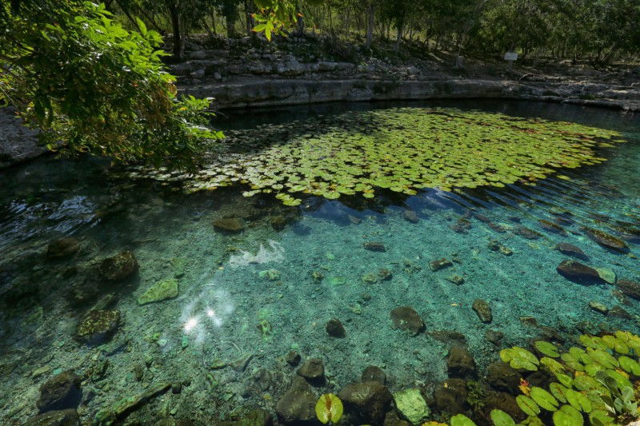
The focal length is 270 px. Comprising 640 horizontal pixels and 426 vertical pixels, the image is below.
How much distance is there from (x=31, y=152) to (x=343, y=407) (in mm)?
9211

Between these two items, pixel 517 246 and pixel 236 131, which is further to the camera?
pixel 236 131

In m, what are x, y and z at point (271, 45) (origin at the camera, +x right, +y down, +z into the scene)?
(-3.27, -11.35, 18.42)

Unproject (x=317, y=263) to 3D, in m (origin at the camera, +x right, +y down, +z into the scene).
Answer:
(-0.04, 0.71, 3.83)

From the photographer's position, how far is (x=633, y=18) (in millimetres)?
25453

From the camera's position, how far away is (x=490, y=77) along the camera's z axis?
2731cm

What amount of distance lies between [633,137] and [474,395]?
13.6 meters

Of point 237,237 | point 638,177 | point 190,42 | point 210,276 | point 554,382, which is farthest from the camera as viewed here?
point 190,42

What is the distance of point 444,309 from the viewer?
124 inches

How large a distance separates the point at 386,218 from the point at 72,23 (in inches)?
174

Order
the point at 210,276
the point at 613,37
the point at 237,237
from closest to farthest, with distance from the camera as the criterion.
the point at 210,276 → the point at 237,237 → the point at 613,37

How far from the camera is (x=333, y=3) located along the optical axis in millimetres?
23703

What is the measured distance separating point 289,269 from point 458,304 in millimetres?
2133

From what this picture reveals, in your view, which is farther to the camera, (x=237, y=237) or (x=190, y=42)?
(x=190, y=42)

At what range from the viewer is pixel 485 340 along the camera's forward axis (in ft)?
9.23

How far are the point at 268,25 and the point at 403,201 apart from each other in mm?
4429

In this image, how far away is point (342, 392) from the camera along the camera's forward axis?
7.69ft

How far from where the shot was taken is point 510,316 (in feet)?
10.1

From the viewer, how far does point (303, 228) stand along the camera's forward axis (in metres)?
4.58

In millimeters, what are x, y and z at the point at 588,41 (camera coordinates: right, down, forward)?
(26873, -17221, 27312)

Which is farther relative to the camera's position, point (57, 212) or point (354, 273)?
point (57, 212)

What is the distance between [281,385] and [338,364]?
21.7 inches

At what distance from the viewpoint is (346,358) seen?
2645 millimetres
